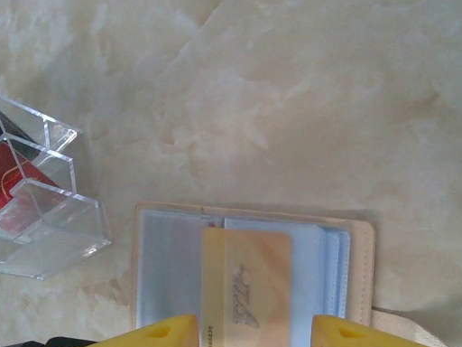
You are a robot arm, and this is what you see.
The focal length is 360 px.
With the card holder at (335, 248) and the dark red credit card at (1, 180) compared, the object at the smaller distance from the fingertips is the card holder.
If the robot picked up the gold-tan credit card at (244, 306), it would carry it to the dark red credit card at (1, 180) by moving it to the left in the frame.
Looking at the image, the dark red credit card at (1, 180) is positioned relative to the gold-tan credit card at (244, 306) in this vertical direction: up.
